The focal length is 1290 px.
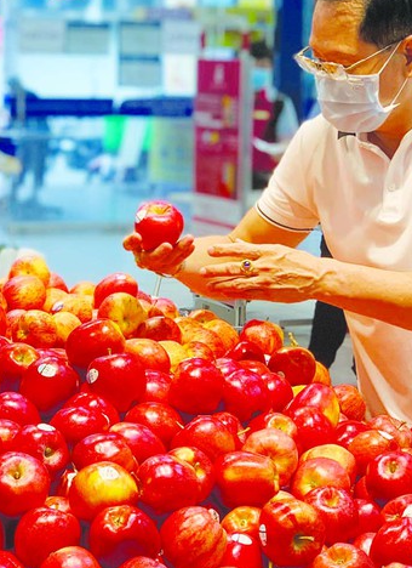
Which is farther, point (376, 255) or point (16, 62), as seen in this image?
point (16, 62)

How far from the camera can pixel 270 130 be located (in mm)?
10442

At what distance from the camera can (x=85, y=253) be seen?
11124 millimetres

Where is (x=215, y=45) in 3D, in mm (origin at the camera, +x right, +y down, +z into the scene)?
(95, -2430, 13067)

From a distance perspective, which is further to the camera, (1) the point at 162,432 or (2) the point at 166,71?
(2) the point at 166,71

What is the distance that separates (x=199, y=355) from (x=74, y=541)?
0.58 m

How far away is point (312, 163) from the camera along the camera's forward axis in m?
2.76

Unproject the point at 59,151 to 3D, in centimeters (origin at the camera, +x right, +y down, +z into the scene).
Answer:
(-154, -139, 1348)

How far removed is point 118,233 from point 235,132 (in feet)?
16.6

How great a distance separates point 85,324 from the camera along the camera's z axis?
2063mm

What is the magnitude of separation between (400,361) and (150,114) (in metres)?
10.4

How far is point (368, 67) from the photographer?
2.44 metres

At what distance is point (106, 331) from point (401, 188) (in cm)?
82

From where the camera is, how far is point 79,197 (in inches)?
542

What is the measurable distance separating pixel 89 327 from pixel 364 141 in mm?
867

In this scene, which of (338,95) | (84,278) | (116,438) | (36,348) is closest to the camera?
(116,438)

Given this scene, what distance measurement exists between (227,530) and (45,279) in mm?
1030

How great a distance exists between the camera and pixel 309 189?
2814mm

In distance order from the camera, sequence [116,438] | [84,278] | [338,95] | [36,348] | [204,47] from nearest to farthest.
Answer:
1. [116,438]
2. [36,348]
3. [338,95]
4. [84,278]
5. [204,47]

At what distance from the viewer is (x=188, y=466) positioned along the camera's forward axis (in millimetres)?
1708

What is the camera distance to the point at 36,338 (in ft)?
7.12

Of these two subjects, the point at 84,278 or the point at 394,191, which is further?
the point at 84,278

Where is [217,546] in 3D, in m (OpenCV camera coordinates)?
(0.01, 0.33, 1.64)
